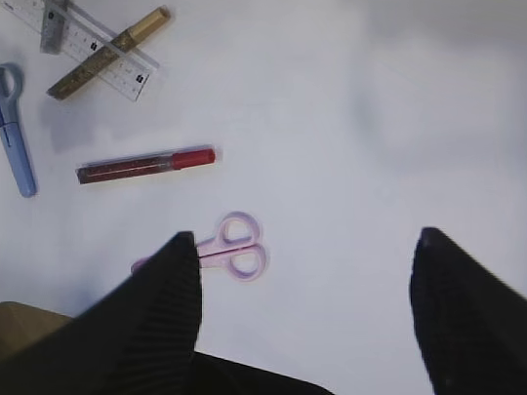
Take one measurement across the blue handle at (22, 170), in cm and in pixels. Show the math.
Real size ≈ 6.8 cm
Opposite edges: (8, 125), (31, 196)
Size in pixels = √((31 - 8)² + (196 - 125)²) = 75 px
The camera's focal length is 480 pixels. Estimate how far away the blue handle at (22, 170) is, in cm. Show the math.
Depth = focal length · real size / size in pixels = 480 · 6.8 / 75 = 43.5 cm
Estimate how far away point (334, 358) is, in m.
0.37
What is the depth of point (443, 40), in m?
0.32
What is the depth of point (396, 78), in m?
0.34
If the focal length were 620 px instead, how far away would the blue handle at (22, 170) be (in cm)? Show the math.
Depth = focal length · real size / size in pixels = 620 · 6.8 / 75 = 56.2 cm
